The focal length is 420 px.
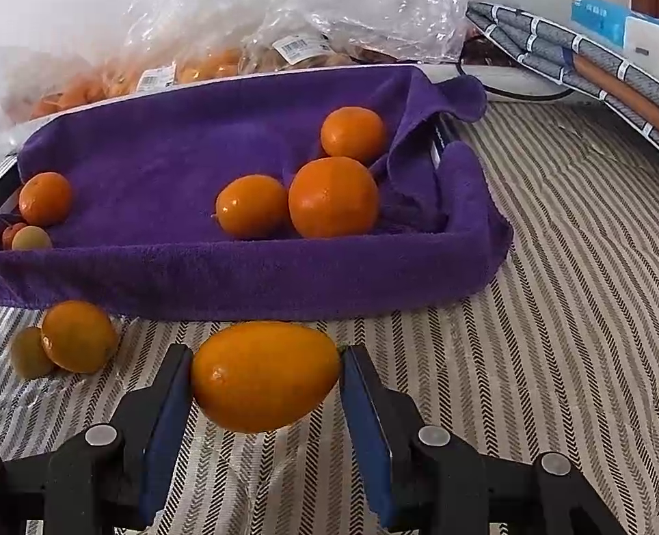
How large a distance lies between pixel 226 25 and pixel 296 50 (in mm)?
106

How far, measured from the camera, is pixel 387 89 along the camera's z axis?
284 mm

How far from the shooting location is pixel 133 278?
0.17 meters

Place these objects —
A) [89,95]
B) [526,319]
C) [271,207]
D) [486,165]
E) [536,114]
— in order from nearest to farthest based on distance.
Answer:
1. [526,319]
2. [271,207]
3. [486,165]
4. [536,114]
5. [89,95]

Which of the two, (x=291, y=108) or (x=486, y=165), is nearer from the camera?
(x=486, y=165)

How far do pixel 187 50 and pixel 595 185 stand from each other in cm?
39.6

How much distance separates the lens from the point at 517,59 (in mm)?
300

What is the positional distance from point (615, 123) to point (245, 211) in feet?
1.06

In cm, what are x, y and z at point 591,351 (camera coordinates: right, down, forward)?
(11.2, 3.6, 15.1)

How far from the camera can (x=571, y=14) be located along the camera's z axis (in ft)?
1.18

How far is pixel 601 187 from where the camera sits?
22.9 centimetres

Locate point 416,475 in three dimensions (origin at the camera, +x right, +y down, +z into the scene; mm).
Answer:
(18, 40, 74)

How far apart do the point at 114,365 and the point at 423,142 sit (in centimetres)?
20.6

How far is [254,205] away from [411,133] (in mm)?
102

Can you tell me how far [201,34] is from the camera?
1.298 feet

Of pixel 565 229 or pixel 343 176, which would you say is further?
pixel 565 229

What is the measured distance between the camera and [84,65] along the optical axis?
1.414ft

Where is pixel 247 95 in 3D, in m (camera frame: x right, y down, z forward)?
(-0.063, -0.137, 0.311)

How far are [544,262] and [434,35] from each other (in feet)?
0.69

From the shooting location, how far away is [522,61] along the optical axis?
296 millimetres

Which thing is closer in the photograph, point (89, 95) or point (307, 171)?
point (307, 171)

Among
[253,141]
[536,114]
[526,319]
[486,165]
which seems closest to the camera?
[526,319]

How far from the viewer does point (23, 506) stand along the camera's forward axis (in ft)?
0.18
